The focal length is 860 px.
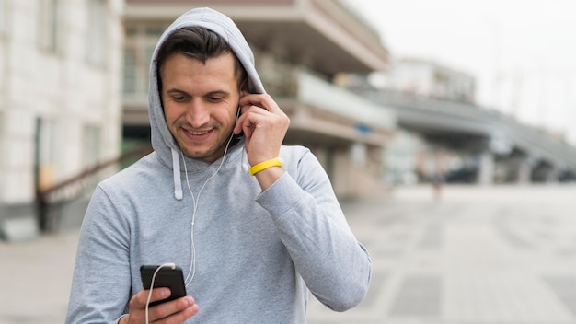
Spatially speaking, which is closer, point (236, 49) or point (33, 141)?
point (236, 49)

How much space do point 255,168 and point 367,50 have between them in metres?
40.2

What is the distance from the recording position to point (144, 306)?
6.39ft

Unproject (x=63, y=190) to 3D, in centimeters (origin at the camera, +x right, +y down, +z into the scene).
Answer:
(-531, 69, 2044)

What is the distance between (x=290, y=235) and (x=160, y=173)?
399 mm

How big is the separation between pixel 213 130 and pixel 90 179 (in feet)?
64.5

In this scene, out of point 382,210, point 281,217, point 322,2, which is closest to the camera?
point 281,217

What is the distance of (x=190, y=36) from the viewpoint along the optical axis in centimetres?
205

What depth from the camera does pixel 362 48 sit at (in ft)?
132

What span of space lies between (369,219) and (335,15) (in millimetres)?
8373

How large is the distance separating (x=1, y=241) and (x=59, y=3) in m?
6.19

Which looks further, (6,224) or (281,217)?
(6,224)

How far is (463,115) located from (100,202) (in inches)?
3023

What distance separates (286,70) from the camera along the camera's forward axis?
30.4 m

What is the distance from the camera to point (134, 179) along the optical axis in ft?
7.12

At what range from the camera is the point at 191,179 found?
218 cm

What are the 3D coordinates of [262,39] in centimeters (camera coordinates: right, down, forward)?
(-96, -466, 3269)

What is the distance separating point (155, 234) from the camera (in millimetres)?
2107

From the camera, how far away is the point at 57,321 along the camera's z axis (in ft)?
30.4

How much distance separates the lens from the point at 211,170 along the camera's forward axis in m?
2.20

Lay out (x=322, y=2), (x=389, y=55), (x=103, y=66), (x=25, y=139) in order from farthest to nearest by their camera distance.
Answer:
(x=389, y=55)
(x=322, y=2)
(x=103, y=66)
(x=25, y=139)

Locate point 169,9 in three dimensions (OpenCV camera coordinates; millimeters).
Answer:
(-3947, -5083, 28781)

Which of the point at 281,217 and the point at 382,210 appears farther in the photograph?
the point at 382,210
